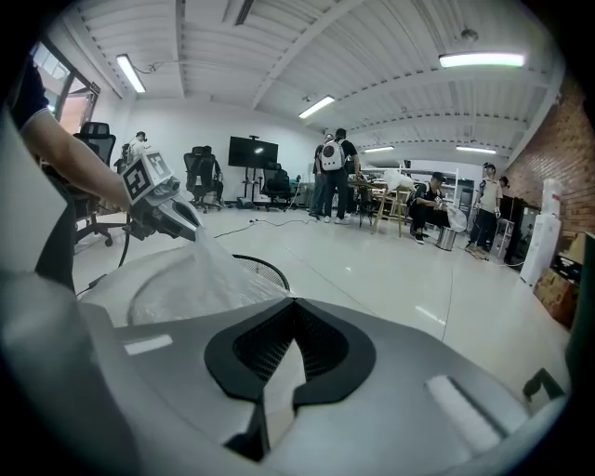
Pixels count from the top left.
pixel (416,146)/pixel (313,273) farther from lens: Pixel (416,146)
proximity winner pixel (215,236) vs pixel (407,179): Pixel (215,236)
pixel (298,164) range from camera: 4.26 metres
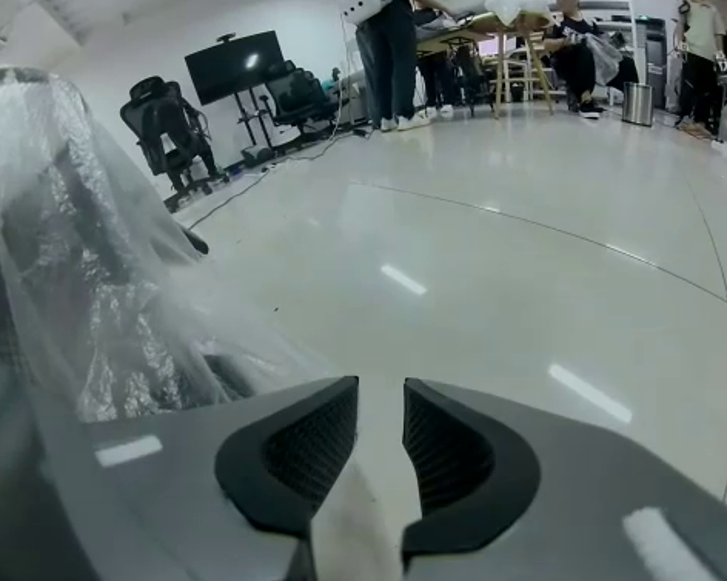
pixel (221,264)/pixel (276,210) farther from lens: Pixel (276,210)
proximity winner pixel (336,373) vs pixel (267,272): Pixel (336,373)
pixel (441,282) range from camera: 0.25 metres
